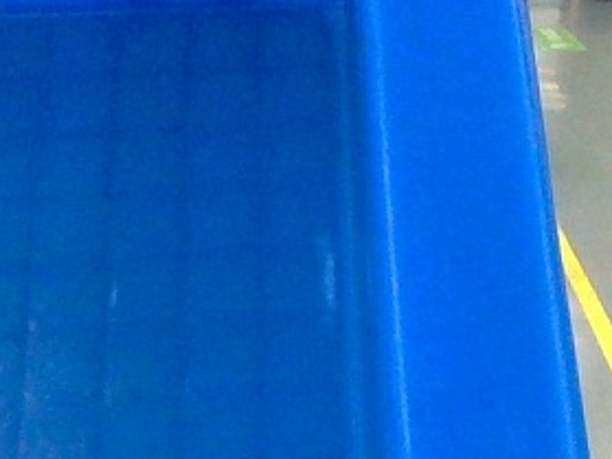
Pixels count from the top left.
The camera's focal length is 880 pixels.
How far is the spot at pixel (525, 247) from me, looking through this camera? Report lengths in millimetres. 79 millimetres
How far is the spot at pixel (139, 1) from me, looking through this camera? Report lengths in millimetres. 287 millimetres
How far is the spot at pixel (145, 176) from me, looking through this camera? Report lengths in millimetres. 263 millimetres
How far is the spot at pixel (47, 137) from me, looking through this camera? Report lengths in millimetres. 271 millimetres
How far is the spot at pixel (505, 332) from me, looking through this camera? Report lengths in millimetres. 75 millimetres
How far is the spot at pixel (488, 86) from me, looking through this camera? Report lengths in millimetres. 86 millimetres
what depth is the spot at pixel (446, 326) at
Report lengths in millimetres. 76 millimetres
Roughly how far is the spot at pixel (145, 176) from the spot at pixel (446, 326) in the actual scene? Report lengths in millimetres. 196 millimetres
